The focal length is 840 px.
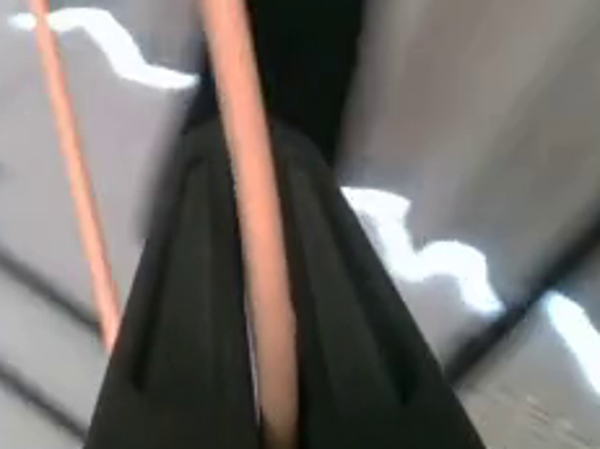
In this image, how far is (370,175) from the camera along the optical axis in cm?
145.7

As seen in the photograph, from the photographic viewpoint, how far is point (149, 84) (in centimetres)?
146.5

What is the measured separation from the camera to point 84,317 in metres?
1.198

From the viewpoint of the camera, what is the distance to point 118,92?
1.440 meters

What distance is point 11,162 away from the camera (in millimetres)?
1286

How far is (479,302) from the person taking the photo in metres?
1.440

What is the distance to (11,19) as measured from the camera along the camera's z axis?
4.658 ft
